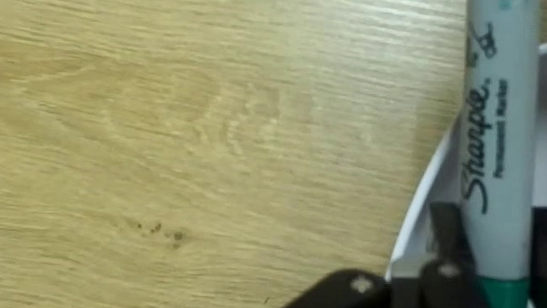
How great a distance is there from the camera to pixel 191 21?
0.279m

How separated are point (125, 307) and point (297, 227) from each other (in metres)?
0.087

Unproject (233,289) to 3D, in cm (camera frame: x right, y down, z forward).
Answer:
(-1.8, 6.1, 28.1)

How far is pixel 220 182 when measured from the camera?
11.01 inches

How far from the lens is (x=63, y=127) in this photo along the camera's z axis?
0.292m

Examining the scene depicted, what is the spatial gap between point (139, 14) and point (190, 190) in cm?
8.0

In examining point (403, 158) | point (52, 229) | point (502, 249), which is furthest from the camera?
point (52, 229)

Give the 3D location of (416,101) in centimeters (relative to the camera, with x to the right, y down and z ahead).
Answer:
(6.2, -2.3, 26.3)

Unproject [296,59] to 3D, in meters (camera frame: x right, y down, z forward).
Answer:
(0.011, -0.041, 0.271)

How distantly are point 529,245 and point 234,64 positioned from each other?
0.543ft

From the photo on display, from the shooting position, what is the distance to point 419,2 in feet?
0.857

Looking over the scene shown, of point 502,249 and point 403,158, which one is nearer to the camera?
point 502,249

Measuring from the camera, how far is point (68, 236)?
29.4cm

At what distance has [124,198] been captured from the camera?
288 millimetres

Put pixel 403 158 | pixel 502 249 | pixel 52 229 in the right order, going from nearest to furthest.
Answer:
pixel 502 249 → pixel 403 158 → pixel 52 229

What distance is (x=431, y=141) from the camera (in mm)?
261

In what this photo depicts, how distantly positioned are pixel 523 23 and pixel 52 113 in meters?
0.219

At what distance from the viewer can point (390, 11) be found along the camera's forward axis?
26.3cm

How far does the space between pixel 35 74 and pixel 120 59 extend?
0.039 meters

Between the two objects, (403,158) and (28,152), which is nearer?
(403,158)

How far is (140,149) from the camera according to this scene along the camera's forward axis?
0.286 meters

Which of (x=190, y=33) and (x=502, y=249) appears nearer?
(x=502, y=249)
